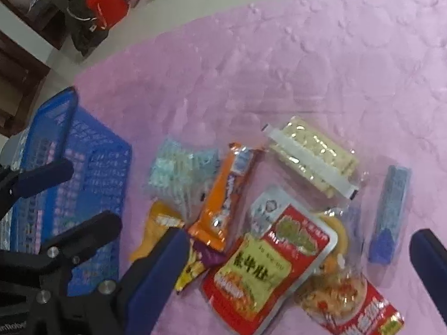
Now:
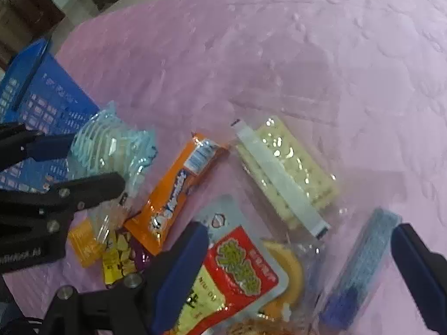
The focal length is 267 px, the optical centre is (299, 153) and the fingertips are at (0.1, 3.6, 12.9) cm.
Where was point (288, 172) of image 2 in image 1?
[317, 155]
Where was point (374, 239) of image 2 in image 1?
[393, 189]
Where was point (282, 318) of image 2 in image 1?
[339, 267]
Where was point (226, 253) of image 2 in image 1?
[283, 229]
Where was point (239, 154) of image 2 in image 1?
[274, 151]
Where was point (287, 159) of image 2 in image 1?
[314, 146]
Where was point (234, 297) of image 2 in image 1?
[298, 261]
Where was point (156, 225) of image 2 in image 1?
[217, 224]
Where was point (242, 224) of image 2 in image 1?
[291, 203]
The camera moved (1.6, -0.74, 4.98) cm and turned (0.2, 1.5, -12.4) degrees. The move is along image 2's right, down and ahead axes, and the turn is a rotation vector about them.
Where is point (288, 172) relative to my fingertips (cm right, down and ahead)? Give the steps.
Same point in image 1: (317, 155)
Lens distortion: small
Without the rotation = (317, 155) rotated by (-0.2, -1.5, 12.4) degrees = (309, 159)
Shift in x = 309 - 288 = 21 px
Pixels from centre = 309 - 299 = 10 px
Depth = (focal length · move right - pixels from centre · move ahead) / shift = (267 · 1.6 - 10 · 4.98) / 21 = (427.2 - 49.8) / 21 = 377.4 / 21 = 18.0 cm
Right of the camera = (x - centre x) · depth / focal length = (288 - 299) · 18.0 / 267 = -0.7 cm
Down from the camera = (y - centre y) · depth / focal length = (172 - 153) · 18.0 / 267 = 1.3 cm
From the fingertips = (right, down, depth) - fingertips = (-0.7, 1.3, 18.0) - (0.1, 3.6, 12.9) = (-0.8, -2.3, 5.1) cm
Is that point where the fingertips would close? no
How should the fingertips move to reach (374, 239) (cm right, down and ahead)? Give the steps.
Same point in image 1: (393, 189)
Lens distortion: small
Without the rotation = (393, 189) rotated by (-0.2, -1.5, 12.4) degrees = (375, 208)
Shift in y = 208 - 239 = -31 px
Pixels from centre = 208 - 153 = 55 px
Depth = (focal length · move down - pixels from centre · move ahead) / shift = (267 · (-0.74) - 55 · 4.98) / (-31) = (-197.58 - 273.9) / (-31) = -471.48 / (-31) = 15.2 cm
Right of the camera ≈ 4.6 cm
Down from the camera ≈ 5.2 cm
From the fingertips = (right, down, depth) - fingertips = (4.6, 5.2, 15.2) - (0.1, 3.6, 12.9) = (4.5, 1.6, 2.3) cm
Is that point where the fingertips would close? no
